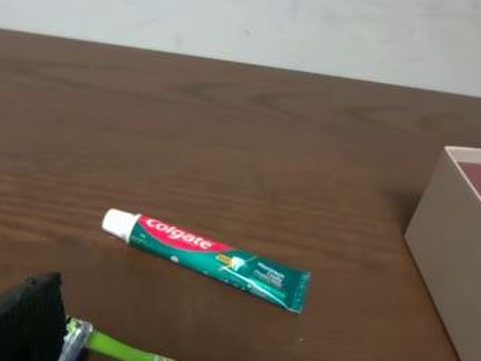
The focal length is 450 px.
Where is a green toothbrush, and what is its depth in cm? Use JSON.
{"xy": [105, 345], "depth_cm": 24.3}
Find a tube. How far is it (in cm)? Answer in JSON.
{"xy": [274, 282], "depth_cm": 29.6}
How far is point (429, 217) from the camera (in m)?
0.322
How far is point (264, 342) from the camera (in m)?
0.270
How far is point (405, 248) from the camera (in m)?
0.358
